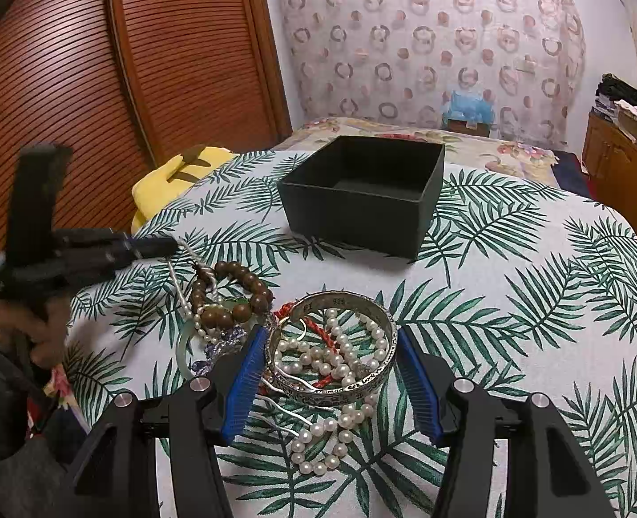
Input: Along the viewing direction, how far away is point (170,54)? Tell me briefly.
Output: The camera is separated from point (170,54) by 0.691m.
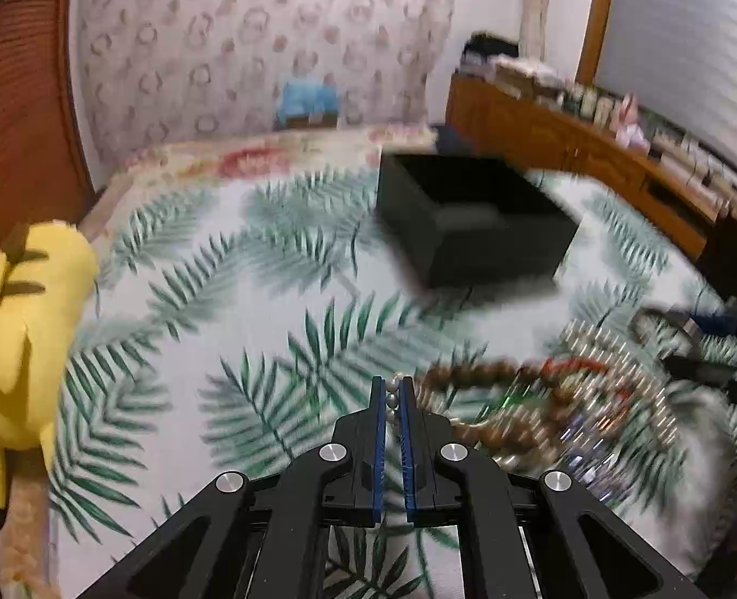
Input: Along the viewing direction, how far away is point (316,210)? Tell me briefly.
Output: The camera is separated from point (316,210) by 0.296m.
